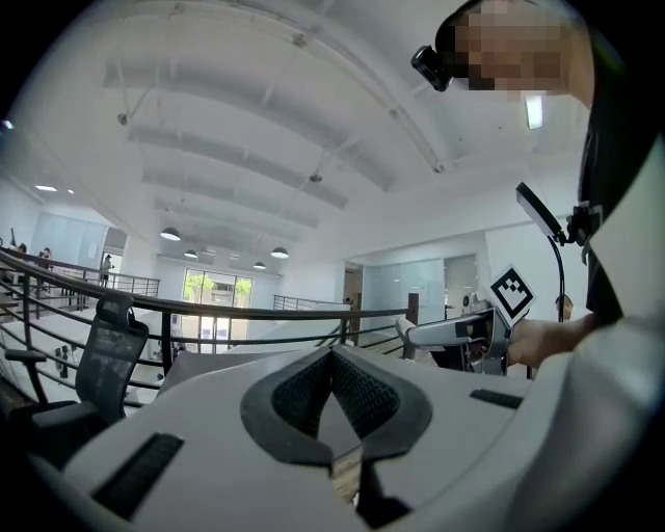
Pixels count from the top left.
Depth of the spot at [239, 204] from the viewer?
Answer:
4.20m
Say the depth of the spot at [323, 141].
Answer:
2.33m
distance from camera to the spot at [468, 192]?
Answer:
2.09m
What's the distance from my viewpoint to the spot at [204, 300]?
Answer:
5.85m
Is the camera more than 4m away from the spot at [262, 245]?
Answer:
yes
